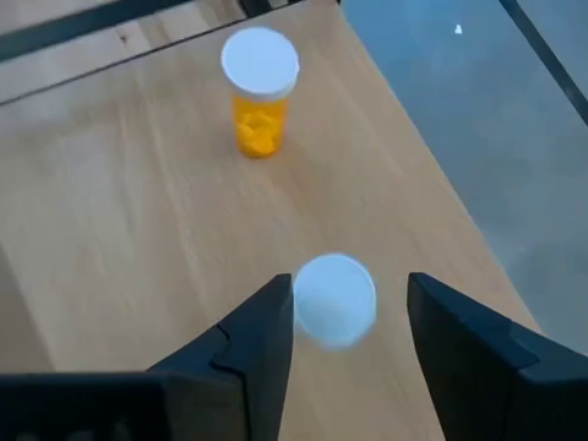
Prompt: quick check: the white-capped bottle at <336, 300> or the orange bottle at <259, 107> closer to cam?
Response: white-capped bottle

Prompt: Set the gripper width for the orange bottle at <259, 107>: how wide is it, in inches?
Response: 0.8

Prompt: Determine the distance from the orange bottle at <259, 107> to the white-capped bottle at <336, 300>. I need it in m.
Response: 0.079

